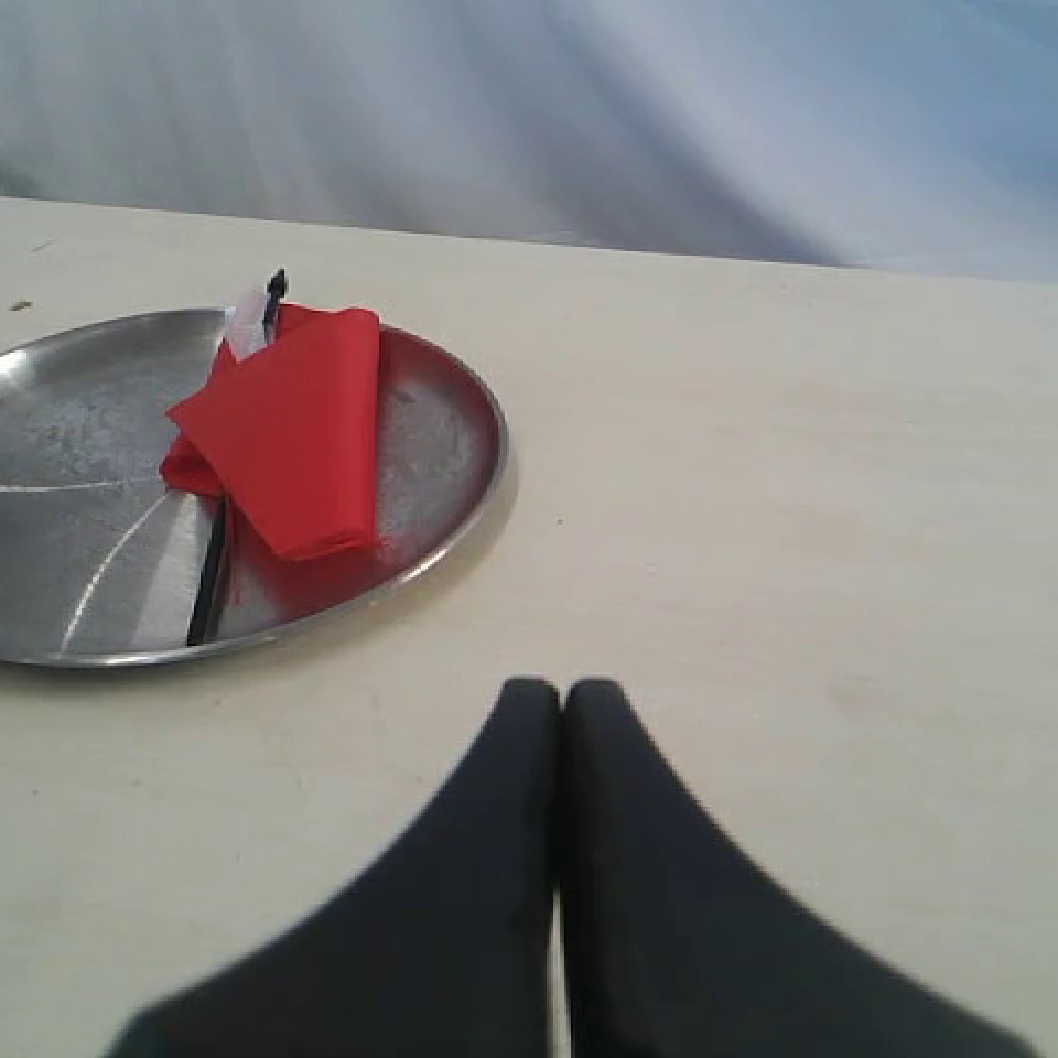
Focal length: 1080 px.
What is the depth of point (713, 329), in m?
0.565
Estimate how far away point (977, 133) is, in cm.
75.5
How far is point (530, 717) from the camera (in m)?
0.106
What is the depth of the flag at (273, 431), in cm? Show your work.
Real size: about 7.8 cm
Endpoints: (180, 430), (376, 433)
Size in the image = sqrt((376 - 180)^2 + (433 - 430)^2) = 196 px
Depth = focal length * real size / size in the image = 1080 * 7.8 / 196 = 43.0 cm
